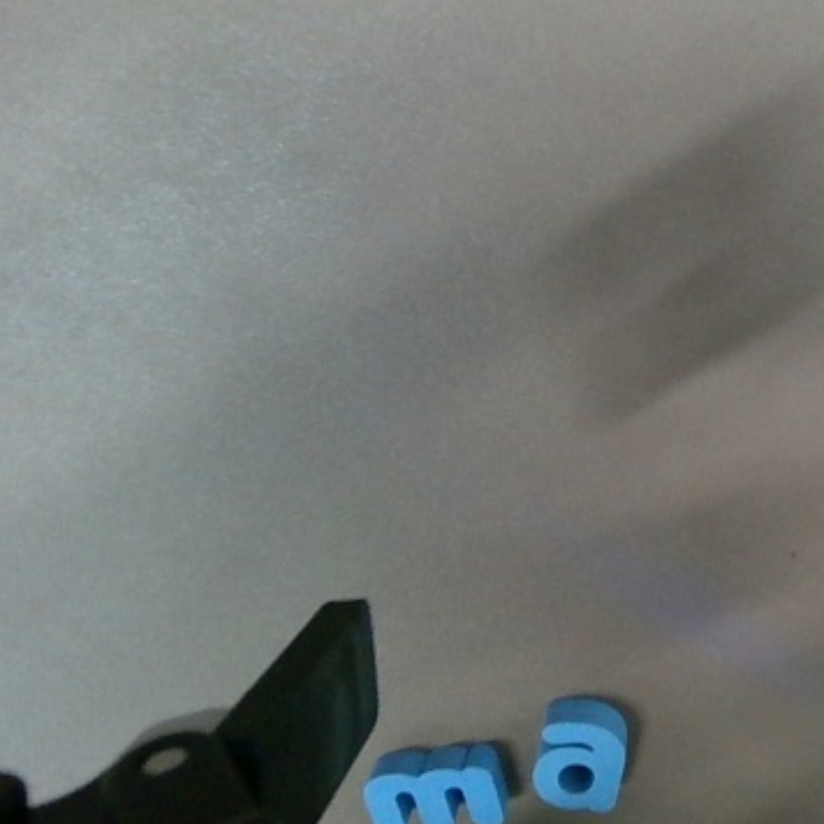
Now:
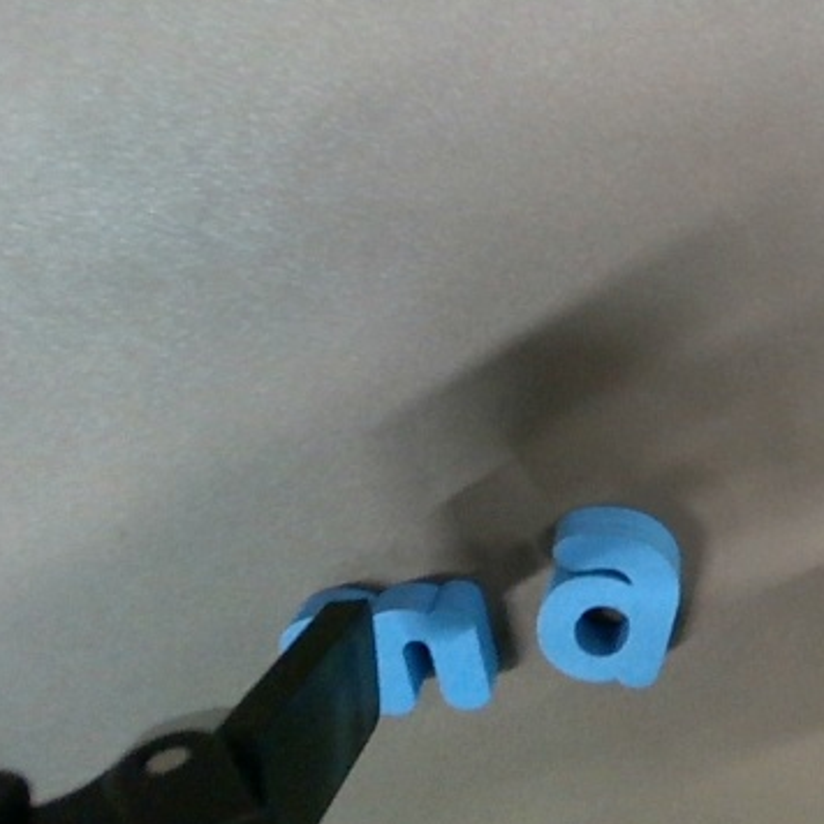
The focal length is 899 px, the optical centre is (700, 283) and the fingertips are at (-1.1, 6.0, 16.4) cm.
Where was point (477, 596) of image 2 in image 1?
[494, 755]
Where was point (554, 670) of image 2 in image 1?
[544, 802]
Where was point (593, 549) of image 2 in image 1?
[569, 731]
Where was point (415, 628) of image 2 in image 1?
[453, 778]
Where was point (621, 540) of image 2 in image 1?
[587, 725]
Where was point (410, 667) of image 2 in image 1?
[450, 802]
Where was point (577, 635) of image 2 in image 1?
[559, 781]
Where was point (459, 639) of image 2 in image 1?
[482, 785]
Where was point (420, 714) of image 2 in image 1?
out of view
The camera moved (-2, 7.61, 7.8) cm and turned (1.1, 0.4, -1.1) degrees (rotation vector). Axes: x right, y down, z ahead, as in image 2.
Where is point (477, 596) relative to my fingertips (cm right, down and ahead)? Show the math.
Match in image 1: (494, 755)
Lens distortion: small
Corrected for the turn = (494, 755) rotated by (-1.1, -0.4, 1.1) degrees = (476, 774)
Parallax in y = 774 - 596 = 178 px
Pixels from centre = 774 - 283 = 491 px
Depth = (focal length * move down - pixels from centre * move ahead) / parallax = (899 * 7.61 - 491 * 7.8) / 178 = (6841.39 - 3829.8) / 178 = 3011.59 / 178 = 16.9 cm
Right of the camera = (x - centre x) * depth / focal length = (477 - 700) * 16.9 / 899 = -4.2 cm
Down from the camera = (y - centre y) * depth / focal length = (596 - 283) * 16.9 / 899 = 5.9 cm
From the fingertips = (right, down, depth) - fingertips = (-4.2, 5.9, 16.9) - (-1.1, 6.0, 16.4) = (-3.1, -0.1, 0.5) cm
Between the fingers? maybe
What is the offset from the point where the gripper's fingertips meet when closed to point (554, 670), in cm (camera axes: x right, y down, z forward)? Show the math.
Match in image 1: (544, 802)
Lens distortion: small
Corrected for the turn = (544, 802) rotated by (-1.1, -0.4, 1.1) degrees = (525, 823)
Parallax in y = 823 - 670 = 153 px
Pixels from centre = 823 - 283 = 540 px
Depth = (focal length * move down - pixels from centre * move ahead) / parallax = (899 * 7.61 - 540 * 7.8) / 153 = (6841.39 - 4212) / 153 = 2629.39 / 153 = 17.2 cm
Right of the camera = (x - centre x) * depth / focal length = (554 - 700) * 17.2 / 899 = -2.8 cm
Down from the camera = (y - centre y) * depth / focal length = (670 - 283) * 17.2 / 899 = 7.4 cm
From the fingertips = (right, down, depth) - fingertips = (-2.8, 7.4, 17.2) - (-1.1, 6.0, 16.4) = (-1.7, 1.4, 0.8) cm
Between the fingers? maybe
